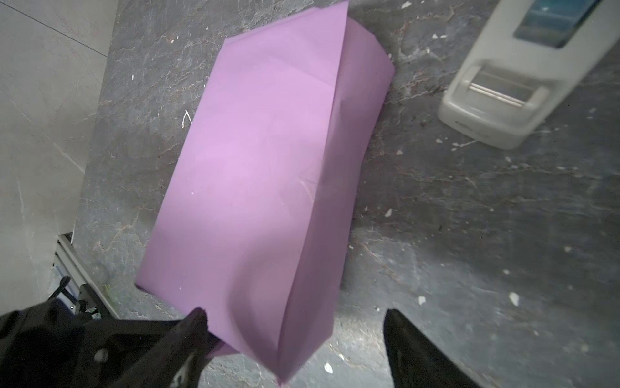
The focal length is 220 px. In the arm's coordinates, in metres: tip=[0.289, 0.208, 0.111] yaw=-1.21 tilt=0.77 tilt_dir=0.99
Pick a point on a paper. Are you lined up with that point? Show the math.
Paper: at (255, 168)
Where the gripper would land, going straight down: (355, 273)
Gap right in the image ≈ -0.037 m
Gap up in the image ≈ 0.071 m
Image right, in the arm's axes = (cos(yaw), sin(yaw)) = (cos(-1.21), sin(-1.21)) = (0.353, -0.936)
Image up, in the arm's axes = (-sin(yaw), cos(yaw)) = (0.936, 0.353)
Move = gap right × image right + gap up × image up = -0.037 × (0.353, -0.936) + 0.071 × (0.936, 0.353) = (0.053, 0.060) m
New position = tip + move = (0.289, 0.208) + (0.053, 0.060) = (0.342, 0.268) m
Distance to move = √(0.053² + 0.060²) = 0.080 m
Lined up (within 0.02 m)? 0.080 ≥ 0.02, so no
